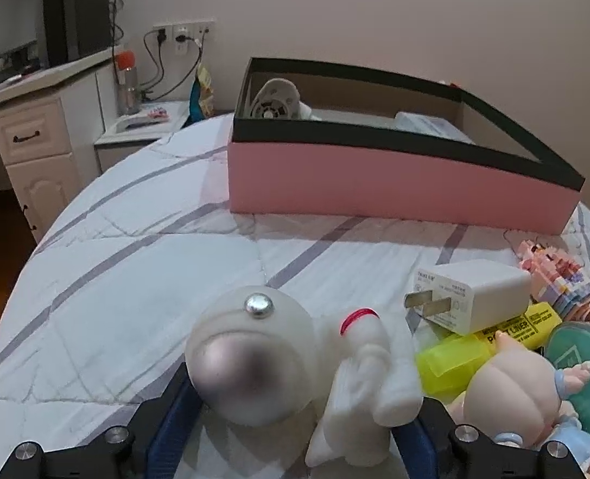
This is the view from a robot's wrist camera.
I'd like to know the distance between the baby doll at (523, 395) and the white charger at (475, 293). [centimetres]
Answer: Roughly 4.9 cm
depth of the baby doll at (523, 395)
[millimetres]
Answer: Roughly 75 mm
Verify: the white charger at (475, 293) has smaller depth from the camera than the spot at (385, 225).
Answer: Yes
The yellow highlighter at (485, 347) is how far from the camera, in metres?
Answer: Roughly 0.117 m
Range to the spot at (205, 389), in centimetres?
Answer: Roughly 8.6 cm
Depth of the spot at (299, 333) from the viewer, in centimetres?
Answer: Roughly 9.1 cm
